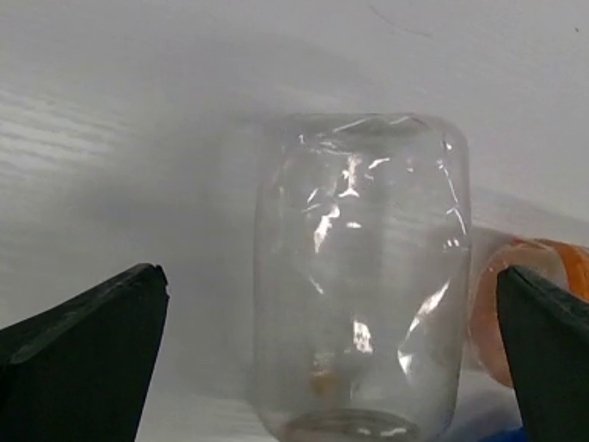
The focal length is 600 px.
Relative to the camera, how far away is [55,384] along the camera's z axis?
10.2 cm

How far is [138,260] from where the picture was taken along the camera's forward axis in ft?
0.75

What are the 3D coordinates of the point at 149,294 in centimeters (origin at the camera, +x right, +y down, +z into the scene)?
(-3.4, 1.7, 14.5)

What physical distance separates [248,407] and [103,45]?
14.9 cm

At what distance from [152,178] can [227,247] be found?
3.8 centimetres

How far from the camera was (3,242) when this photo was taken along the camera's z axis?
0.22 meters

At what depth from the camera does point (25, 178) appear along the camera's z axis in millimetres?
218

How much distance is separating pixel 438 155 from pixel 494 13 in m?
0.07

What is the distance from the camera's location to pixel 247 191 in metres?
0.24

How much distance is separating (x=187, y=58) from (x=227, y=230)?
6.7cm

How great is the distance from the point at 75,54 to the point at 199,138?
0.170 ft

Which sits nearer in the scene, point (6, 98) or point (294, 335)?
point (6, 98)

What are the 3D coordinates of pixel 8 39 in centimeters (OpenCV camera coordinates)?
(-9.8, -6.3, 21.4)

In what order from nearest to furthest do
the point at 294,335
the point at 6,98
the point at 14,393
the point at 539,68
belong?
the point at 14,393 → the point at 6,98 → the point at 294,335 → the point at 539,68

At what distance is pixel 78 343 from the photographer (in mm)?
110

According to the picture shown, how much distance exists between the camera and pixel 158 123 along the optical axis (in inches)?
8.99

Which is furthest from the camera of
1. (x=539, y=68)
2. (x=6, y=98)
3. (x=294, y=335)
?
(x=539, y=68)

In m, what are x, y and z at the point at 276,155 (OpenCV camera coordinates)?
(-0.007, -0.026, 0.240)

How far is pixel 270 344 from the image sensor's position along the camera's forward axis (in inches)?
9.61

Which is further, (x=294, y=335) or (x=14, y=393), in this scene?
(x=294, y=335)

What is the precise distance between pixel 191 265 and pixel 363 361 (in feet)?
0.27

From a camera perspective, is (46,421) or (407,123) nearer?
(46,421)

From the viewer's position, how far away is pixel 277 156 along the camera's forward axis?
0.788 ft
